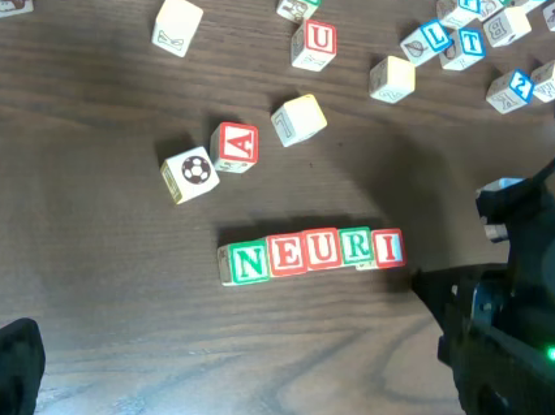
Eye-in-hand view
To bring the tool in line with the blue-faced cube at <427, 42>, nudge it right.
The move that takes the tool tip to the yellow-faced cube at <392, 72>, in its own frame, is five inches to the right, zero inches up and thirteen inches forward.
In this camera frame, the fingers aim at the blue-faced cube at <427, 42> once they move up.
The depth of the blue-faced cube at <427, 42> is sixteen inches.
